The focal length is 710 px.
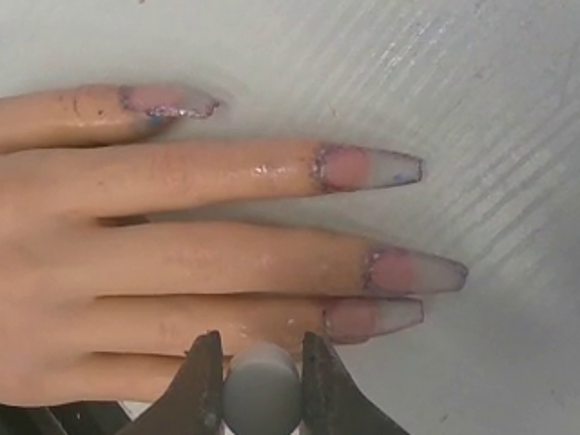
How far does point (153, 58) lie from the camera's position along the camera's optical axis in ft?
0.661

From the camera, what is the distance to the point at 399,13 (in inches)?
6.87

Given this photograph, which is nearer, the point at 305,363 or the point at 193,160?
the point at 305,363

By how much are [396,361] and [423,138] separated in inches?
2.15

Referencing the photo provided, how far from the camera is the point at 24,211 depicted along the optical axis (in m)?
0.179

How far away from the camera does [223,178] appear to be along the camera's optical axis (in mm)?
172

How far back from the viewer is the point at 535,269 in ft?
0.530

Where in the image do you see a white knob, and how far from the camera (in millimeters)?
(263, 399), 122 millimeters

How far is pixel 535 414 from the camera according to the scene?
161mm

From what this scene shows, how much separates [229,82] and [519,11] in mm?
74

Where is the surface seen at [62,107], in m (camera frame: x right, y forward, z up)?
(-0.061, 0.190, 0.029)

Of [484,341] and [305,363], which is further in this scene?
[484,341]

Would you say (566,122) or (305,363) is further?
(566,122)

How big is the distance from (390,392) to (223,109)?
86 mm

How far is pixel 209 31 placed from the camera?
19.5 cm

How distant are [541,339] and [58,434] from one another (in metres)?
0.153

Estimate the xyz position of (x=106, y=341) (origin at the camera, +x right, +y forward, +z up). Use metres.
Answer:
(-0.047, 0.179, -0.032)

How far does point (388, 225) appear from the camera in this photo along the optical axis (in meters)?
0.174
